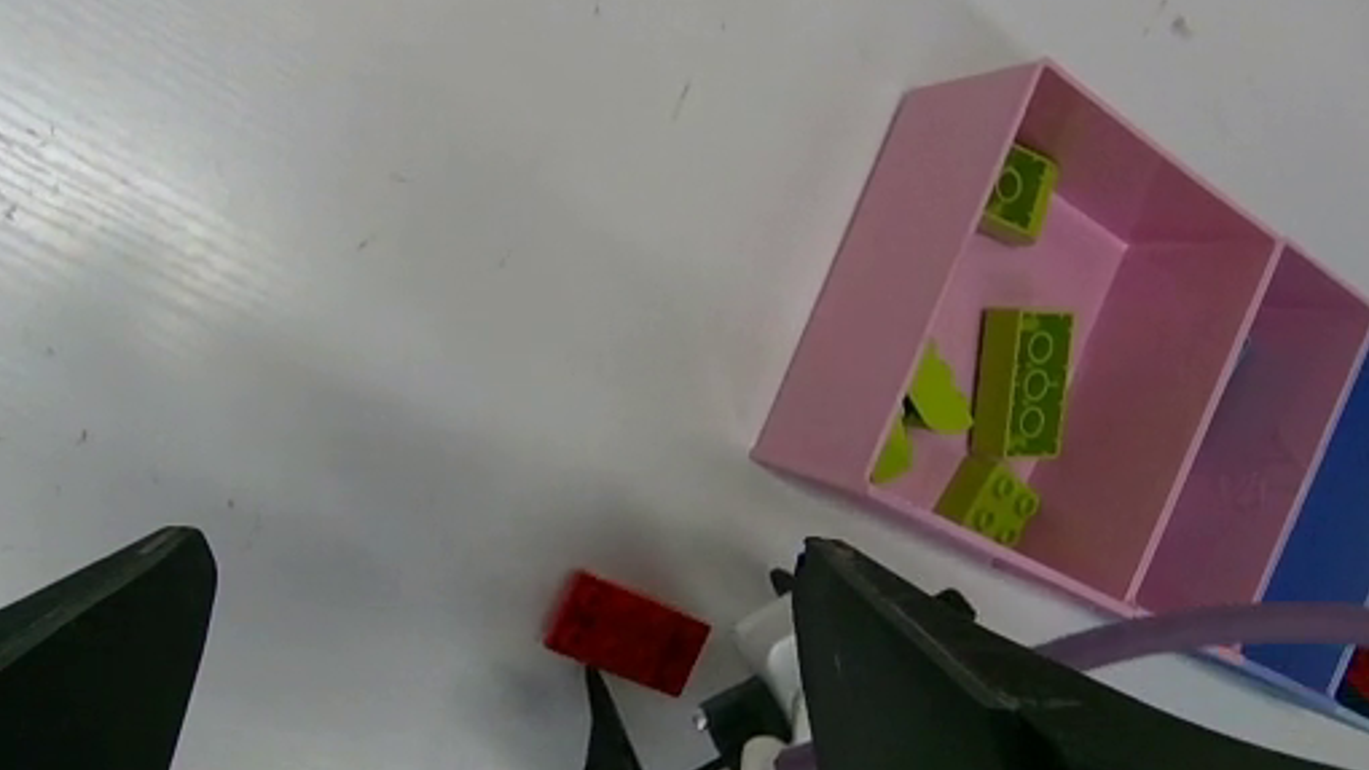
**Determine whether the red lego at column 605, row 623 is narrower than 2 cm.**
no

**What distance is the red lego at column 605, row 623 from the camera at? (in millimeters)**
Measured from the camera, the red lego at column 605, row 623 is 406 mm away.

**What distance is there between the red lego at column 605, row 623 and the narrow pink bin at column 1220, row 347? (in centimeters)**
Taking depth into account, the red lego at column 605, row 623 and the narrow pink bin at column 1220, row 347 are 27.5 cm apart.

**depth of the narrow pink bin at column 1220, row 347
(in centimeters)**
The narrow pink bin at column 1220, row 347 sits 42.5 cm from the camera.

